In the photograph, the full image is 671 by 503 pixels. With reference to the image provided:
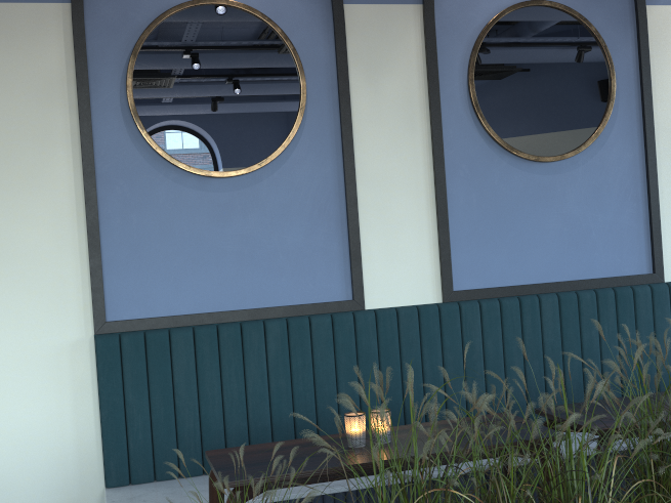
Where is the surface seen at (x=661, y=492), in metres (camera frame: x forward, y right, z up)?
(2.68, 0.97, -0.72)

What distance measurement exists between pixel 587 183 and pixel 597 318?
0.72 m

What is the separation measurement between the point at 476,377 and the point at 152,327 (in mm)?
1639

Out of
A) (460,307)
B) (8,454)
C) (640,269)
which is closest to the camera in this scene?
(8,454)

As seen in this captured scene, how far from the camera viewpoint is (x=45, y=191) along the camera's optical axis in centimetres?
417

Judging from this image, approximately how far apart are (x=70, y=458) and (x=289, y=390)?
1.05 meters

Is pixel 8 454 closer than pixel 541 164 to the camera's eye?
Yes

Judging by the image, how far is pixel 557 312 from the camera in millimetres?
4727

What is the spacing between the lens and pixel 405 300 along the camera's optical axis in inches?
181

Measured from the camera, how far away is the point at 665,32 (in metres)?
4.99

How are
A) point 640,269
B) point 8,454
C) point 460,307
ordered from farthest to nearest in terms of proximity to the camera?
1. point 640,269
2. point 460,307
3. point 8,454

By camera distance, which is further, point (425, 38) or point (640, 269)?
point (640, 269)

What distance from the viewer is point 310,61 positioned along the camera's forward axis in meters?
4.48

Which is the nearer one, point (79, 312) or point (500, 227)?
point (79, 312)

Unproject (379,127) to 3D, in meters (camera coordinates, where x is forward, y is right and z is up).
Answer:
(4.57, 0.22, 0.62)

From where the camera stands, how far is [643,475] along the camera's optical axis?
9.03 feet

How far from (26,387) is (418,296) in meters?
1.92

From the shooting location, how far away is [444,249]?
4.63m

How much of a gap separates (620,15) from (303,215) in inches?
82.2

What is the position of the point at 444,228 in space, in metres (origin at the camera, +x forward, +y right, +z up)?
(4.63, 0.56, 0.12)

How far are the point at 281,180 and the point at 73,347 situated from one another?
125 centimetres

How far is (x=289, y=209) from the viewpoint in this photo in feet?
14.6

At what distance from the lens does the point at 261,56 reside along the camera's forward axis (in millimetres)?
4413
